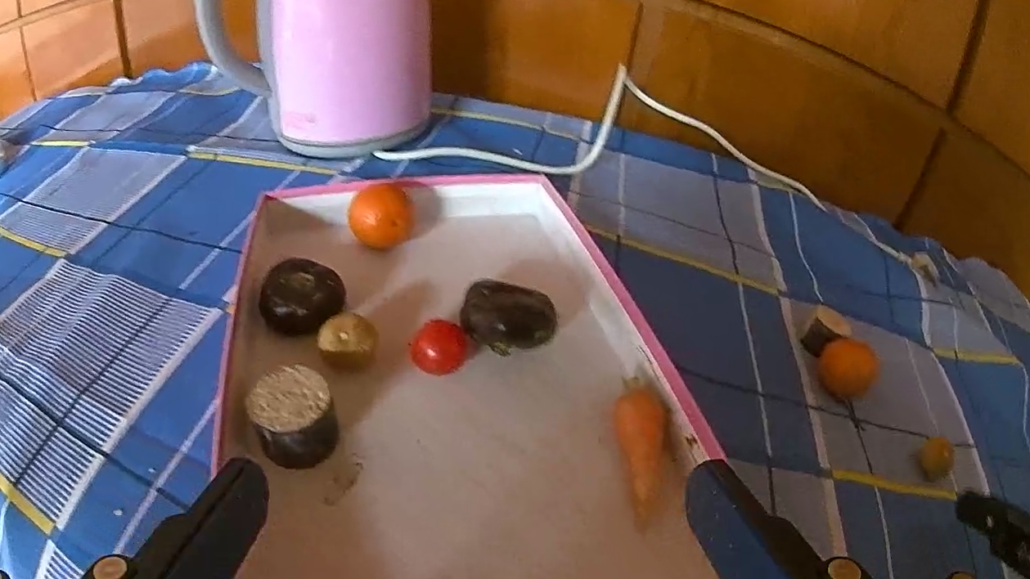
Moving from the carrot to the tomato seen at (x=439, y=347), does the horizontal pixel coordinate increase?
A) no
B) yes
A)
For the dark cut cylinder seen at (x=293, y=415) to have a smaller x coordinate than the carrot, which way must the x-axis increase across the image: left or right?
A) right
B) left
A)
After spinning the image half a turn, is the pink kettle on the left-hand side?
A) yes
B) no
B)
